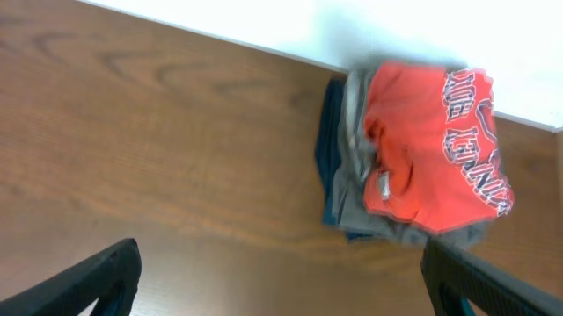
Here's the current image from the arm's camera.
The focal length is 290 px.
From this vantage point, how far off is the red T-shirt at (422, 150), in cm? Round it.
38
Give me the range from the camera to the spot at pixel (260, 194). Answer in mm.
464
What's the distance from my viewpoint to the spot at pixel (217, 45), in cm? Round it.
53
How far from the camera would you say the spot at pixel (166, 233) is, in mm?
426
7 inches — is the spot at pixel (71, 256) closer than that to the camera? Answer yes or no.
No.
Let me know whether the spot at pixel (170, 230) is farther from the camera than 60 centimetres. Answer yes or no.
No.
